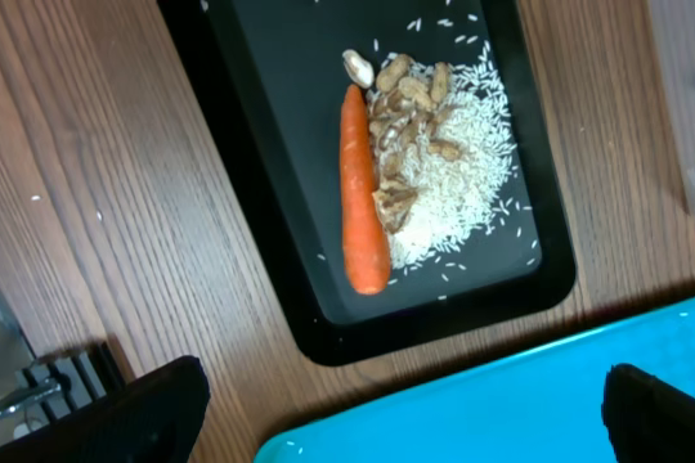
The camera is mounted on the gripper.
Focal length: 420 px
In the left-right direction, the black tray @ (260, 46) is displaced from the claw by 94 mm left.
The straight-line distance between the gripper tips and the carrot @ (363, 238) is 177 mm.
The fingertips would come level with the black tray @ (260, 46) after a forward move of 222 mm.
In image space, the end effector points at the black tray @ (260, 46) after moving up.
